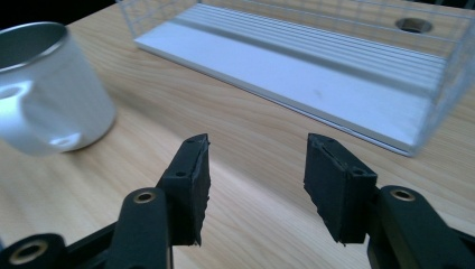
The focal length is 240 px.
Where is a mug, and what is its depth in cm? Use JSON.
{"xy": [47, 89], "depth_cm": 19.8}
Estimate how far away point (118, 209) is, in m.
0.208
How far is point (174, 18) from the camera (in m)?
0.418
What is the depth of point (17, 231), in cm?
20.3
